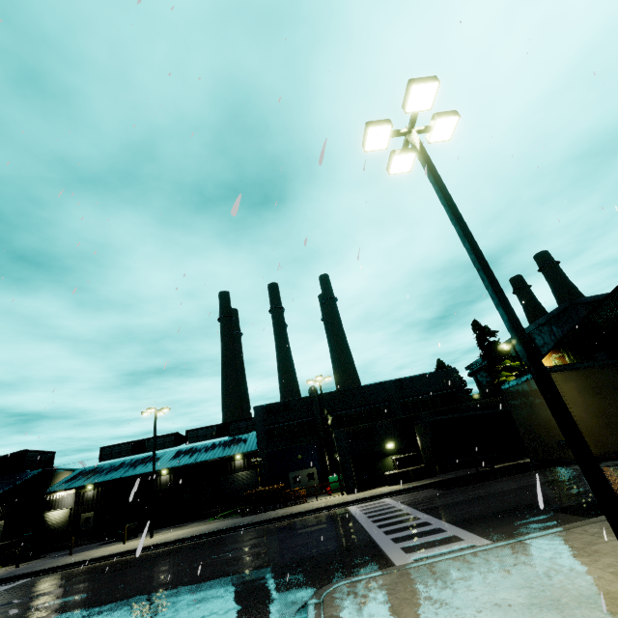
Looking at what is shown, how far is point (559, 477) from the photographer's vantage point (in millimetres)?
15773

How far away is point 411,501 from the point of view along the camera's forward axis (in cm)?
1781

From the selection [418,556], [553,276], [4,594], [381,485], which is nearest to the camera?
[418,556]

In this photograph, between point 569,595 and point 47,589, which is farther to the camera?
point 47,589

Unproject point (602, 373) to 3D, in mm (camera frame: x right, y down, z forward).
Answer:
(9529, 2088, 10047)

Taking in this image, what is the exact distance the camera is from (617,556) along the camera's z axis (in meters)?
5.86

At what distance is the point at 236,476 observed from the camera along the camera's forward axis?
39.9m

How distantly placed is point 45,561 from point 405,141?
120 feet

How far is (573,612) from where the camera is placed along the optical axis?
450cm

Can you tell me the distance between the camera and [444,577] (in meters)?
6.50

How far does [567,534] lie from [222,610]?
8.80 metres

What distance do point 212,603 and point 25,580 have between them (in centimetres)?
1964

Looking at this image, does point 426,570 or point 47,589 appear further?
point 47,589

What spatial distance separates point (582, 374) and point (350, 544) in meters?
10.1

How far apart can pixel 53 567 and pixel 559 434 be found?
29.3 metres

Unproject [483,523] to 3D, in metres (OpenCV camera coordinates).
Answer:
(6.03, 7.44, 10.70)

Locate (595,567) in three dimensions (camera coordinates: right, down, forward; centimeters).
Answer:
(523, 472, 564)

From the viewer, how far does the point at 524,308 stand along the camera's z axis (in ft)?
193

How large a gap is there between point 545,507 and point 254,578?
1042cm

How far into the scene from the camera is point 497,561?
675 cm

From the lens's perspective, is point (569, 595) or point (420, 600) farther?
point (420, 600)

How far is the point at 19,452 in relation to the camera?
36.1m

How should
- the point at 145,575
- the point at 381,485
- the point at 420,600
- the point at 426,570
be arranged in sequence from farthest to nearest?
the point at 381,485, the point at 145,575, the point at 426,570, the point at 420,600
